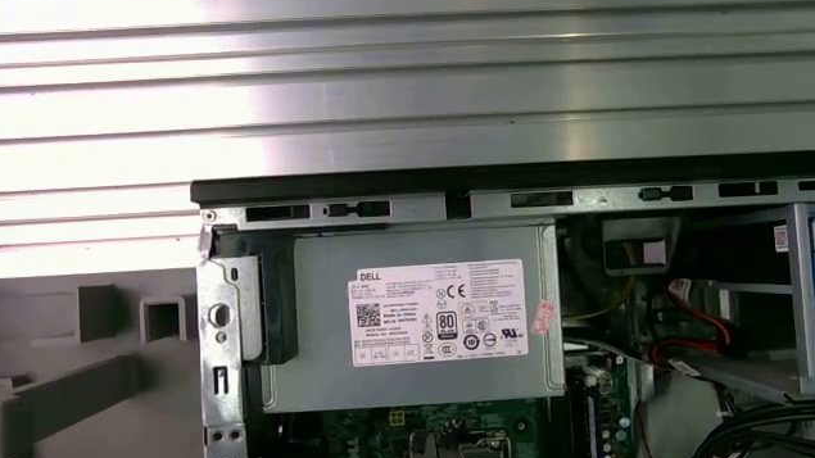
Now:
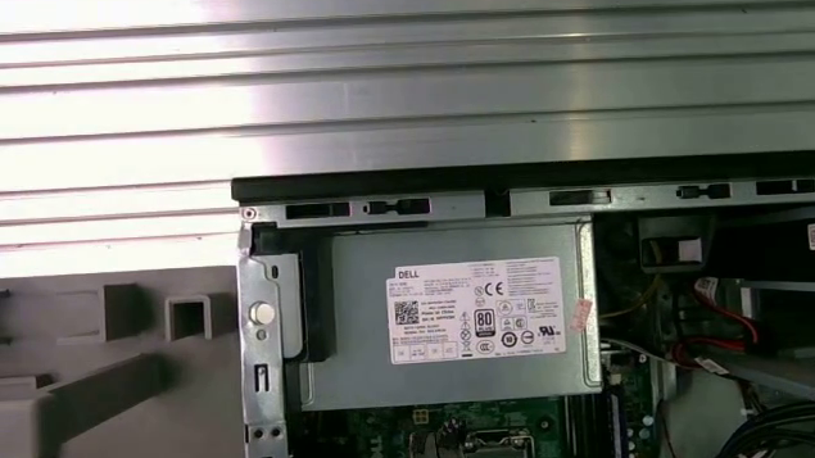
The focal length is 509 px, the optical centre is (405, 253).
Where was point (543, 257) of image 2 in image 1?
[506, 259]
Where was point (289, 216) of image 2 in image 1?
[249, 218]
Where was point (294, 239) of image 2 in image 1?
[256, 241]
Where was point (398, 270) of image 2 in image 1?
[360, 272]
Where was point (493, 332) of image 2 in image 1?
[455, 335]
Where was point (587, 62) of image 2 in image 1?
[565, 63]
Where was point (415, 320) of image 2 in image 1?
[376, 322]
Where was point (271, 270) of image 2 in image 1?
[230, 272]
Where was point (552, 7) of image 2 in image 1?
[531, 8]
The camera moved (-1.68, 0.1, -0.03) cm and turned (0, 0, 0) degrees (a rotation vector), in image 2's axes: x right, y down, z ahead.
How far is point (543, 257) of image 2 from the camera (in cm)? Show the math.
Match in image 1: (506, 259)
Lens distortion: small
With the camera's turn undone = (506, 259) rotated by (0, 0, 0) degrees = (506, 259)
Shift in x = 506 - 543 = -37 px
Pixels from centre = 506 - 405 = 101 px
Depth = (focal length * move right - pixels from centre * move ahead) / shift = (509 * (-1.68) - 101 * (-0.03)) / (-37) = (-855.12 - (-3.03)) / (-37) = -852.09 / (-37) = 23.0 cm
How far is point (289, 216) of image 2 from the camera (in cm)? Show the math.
Match in image 1: (249, 218)
Lens distortion: small
With the camera's turn undone = (249, 218) rotated by (0, 0, 0) degrees = (249, 218)
Shift in x = 249 - 289 = -40 px
Pixels from centre = 249 - 405 = -156 px
Depth = (focal length * move right - pixels from centre * move ahead) / shift = (509 * (-1.68) - (-156) * (-0.03)) / (-40) = (-855.12 - 4.68) / (-40) = -859.8 / (-40) = 21.5 cm
